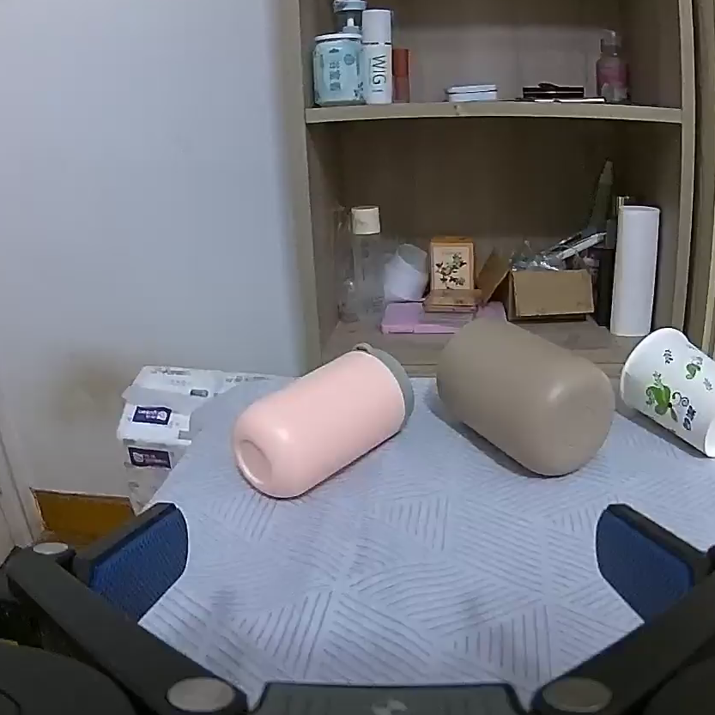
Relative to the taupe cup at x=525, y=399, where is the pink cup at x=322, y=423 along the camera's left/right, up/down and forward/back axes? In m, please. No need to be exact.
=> 0.12 left; 0.01 down; 0.01 forward
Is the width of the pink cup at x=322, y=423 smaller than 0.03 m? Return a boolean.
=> False
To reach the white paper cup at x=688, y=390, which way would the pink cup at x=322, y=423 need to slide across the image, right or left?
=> right
